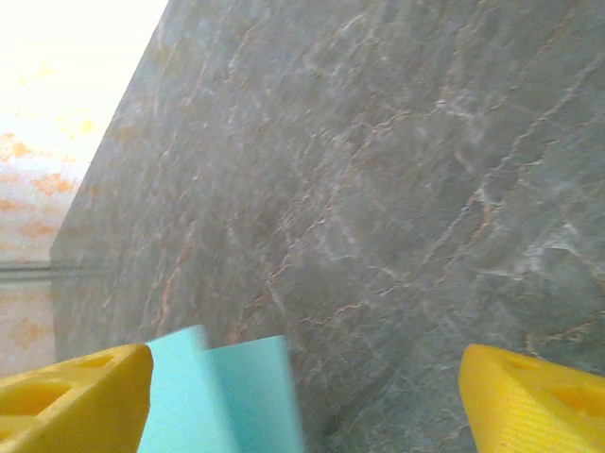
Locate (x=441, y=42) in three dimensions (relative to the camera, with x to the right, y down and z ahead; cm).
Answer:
(6.0, -8.0, 16.3)

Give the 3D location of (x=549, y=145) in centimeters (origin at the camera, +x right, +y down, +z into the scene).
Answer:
(8.8, -2.8, 13.2)

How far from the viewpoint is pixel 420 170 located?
0.548 ft

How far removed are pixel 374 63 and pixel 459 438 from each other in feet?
0.577

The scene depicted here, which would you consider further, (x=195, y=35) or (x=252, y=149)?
(x=195, y=35)

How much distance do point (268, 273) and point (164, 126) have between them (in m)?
0.213

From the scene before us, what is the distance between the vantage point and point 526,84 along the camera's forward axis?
13.8 cm

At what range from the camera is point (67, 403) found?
0.063 m

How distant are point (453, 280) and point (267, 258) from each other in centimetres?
12.3

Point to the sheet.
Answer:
(227,396)

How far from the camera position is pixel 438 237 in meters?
0.160

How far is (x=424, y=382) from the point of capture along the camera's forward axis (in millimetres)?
161

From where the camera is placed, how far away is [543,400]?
64 millimetres

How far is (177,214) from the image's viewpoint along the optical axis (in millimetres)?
335

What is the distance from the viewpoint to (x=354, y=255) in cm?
19.1

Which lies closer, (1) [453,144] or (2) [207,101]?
(1) [453,144]

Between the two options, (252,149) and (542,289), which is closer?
(542,289)
